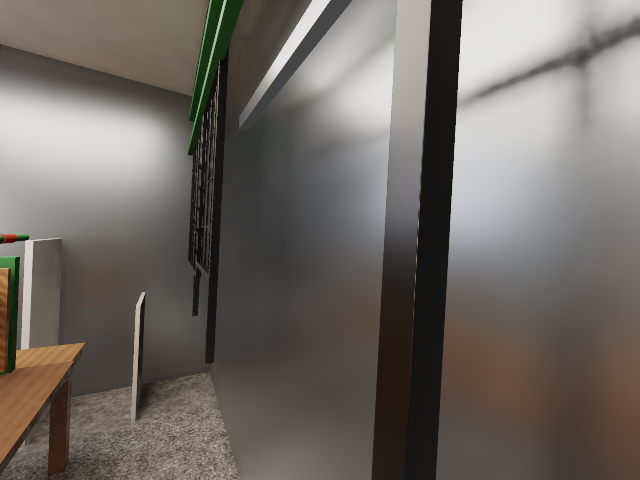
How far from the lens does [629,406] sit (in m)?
0.31

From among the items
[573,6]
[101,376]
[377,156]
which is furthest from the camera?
[101,376]

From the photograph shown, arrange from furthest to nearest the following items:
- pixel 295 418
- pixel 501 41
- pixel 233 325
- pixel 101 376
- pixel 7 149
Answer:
pixel 101 376 → pixel 7 149 → pixel 233 325 → pixel 295 418 → pixel 501 41

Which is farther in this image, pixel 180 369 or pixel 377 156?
pixel 180 369

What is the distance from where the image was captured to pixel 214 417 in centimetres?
230.0

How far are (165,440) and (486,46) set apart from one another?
2.80m

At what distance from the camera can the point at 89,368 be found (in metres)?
2.52

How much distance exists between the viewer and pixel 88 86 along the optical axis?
2.45m

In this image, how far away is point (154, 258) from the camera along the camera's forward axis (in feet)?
9.02

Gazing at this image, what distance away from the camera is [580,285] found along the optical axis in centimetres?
34.6

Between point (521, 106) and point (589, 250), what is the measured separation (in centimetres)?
23.1

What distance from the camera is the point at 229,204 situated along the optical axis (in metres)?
2.40

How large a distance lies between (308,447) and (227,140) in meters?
2.52

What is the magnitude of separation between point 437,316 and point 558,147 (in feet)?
0.99

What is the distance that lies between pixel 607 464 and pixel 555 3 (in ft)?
1.97

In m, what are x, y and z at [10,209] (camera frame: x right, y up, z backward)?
(-2.563, 0.253, -2.239)

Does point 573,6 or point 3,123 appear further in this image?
point 3,123

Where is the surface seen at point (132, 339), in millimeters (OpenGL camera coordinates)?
(-1859, -987, -2681)

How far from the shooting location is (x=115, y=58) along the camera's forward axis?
7.510 feet

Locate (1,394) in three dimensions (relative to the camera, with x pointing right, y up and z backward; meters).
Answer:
(-1.391, -0.675, -1.181)

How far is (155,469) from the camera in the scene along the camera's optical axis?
1.77 m

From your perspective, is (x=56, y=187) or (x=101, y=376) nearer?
(x=56, y=187)

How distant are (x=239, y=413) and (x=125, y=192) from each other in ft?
7.39
